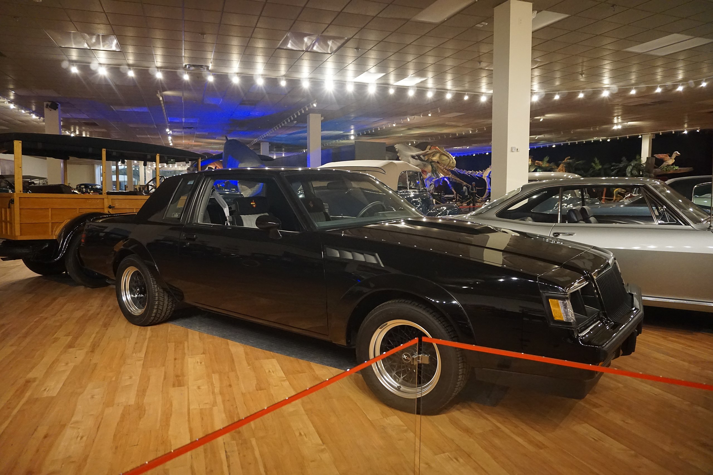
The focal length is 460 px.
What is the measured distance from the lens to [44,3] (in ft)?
25.9

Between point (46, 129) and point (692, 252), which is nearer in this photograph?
point (692, 252)

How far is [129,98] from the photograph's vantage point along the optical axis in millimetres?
15484

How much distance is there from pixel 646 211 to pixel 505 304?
3.36 metres

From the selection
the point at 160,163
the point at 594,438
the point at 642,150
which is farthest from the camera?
the point at 642,150

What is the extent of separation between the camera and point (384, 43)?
33.0 ft

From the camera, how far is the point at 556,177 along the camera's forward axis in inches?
264

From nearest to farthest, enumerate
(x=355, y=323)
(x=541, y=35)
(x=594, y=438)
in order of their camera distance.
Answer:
1. (x=594, y=438)
2. (x=355, y=323)
3. (x=541, y=35)

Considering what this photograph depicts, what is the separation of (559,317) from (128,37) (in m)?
10.5

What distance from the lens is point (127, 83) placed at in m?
13.4

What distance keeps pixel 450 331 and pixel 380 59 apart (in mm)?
10232

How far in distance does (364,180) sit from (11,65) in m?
12.7

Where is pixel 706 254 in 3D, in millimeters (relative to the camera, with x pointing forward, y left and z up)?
(3643, -2779, -137)

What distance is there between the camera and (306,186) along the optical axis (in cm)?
326

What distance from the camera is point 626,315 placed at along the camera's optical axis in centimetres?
263

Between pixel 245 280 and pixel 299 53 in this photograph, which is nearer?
pixel 245 280

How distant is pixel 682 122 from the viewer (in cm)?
2066

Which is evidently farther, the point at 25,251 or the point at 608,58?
the point at 608,58

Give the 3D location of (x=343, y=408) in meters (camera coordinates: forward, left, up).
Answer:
(1.39, 0.04, -0.52)

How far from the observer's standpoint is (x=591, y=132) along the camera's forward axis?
2402 cm

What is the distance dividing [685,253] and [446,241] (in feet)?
7.83

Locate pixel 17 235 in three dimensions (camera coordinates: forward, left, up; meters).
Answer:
(5.59, 4.13, 0.02)

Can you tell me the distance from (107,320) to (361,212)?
2.88m
